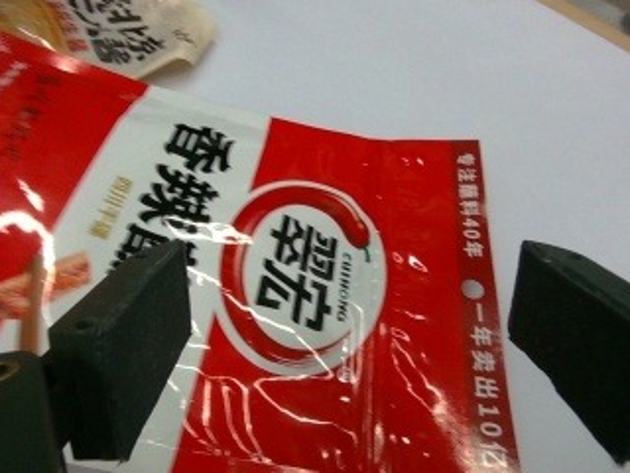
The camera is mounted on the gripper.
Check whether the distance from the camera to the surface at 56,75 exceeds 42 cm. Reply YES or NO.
NO
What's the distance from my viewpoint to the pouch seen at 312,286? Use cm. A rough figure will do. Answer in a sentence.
Measured from the camera, the pouch seen at 312,286 is 16 cm away.
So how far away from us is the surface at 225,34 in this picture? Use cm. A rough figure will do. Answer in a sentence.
In this image, the depth of the surface at 225,34 is roughly 24 cm.
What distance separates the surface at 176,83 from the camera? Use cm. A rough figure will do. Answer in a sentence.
In camera coordinates, the surface at 176,83 has a depth of 21 cm.
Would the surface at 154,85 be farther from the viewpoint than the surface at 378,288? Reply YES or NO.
YES
